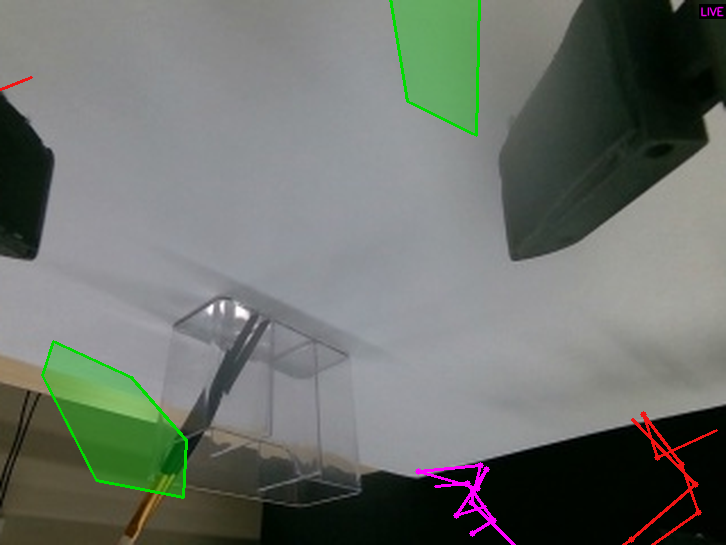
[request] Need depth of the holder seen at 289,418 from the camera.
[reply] 30.0 centimeters
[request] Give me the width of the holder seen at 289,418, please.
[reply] 12.9 centimeters
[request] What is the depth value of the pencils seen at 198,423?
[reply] 26.3 centimeters
